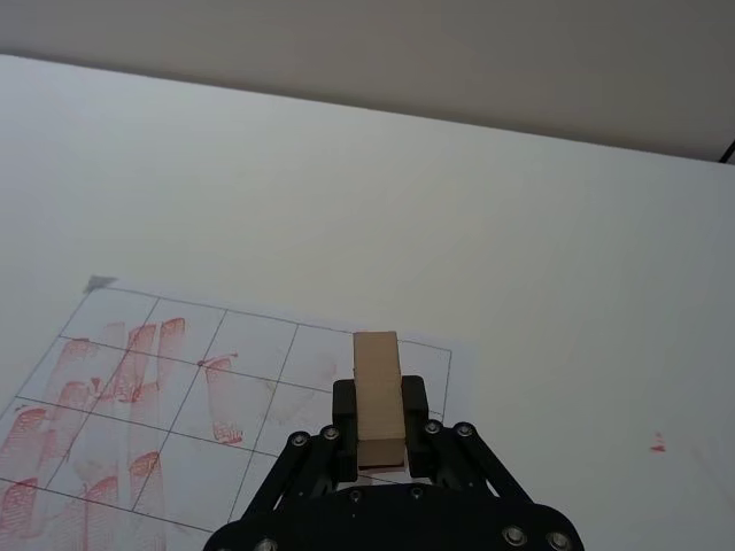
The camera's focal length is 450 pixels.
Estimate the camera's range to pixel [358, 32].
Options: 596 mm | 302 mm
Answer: 302 mm
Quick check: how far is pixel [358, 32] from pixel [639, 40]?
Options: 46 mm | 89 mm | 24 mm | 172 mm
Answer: 172 mm
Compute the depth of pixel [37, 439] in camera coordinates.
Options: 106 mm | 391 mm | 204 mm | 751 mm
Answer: 204 mm
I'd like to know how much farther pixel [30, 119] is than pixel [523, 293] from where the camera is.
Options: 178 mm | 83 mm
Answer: 83 mm
